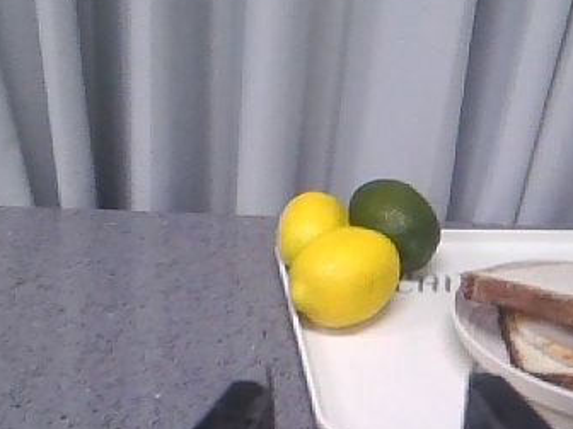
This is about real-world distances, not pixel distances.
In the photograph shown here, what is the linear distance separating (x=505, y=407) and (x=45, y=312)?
1.631ft

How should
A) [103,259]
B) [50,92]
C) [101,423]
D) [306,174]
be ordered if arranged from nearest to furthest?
[101,423] < [103,259] < [50,92] < [306,174]

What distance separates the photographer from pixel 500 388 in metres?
0.109

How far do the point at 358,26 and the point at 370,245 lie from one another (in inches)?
8.61

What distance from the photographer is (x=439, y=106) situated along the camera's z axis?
27.17 inches

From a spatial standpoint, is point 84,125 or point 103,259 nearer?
point 103,259

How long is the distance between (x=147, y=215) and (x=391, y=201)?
21.3 centimetres

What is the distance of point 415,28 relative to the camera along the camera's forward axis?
668mm

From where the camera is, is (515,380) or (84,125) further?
(84,125)

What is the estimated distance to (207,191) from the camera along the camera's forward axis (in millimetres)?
759

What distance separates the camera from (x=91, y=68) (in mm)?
686

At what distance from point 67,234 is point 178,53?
167 mm

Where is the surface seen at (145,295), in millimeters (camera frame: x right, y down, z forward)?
(-97, 56, 590)

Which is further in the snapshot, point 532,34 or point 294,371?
point 532,34

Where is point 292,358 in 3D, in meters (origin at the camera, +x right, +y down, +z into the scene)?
(0.004, 0.091, 0.528)

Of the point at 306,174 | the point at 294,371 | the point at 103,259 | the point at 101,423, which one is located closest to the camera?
the point at 101,423

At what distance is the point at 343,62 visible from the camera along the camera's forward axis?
0.700 metres

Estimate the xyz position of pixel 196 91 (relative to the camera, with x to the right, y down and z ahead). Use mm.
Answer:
(-74, -103, 711)

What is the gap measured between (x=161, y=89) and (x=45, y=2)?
0.105 metres

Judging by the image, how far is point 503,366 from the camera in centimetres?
47.2

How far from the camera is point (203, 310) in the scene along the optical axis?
0.575m

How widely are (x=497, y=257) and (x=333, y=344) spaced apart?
19.9 cm

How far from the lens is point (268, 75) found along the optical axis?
67.9 cm
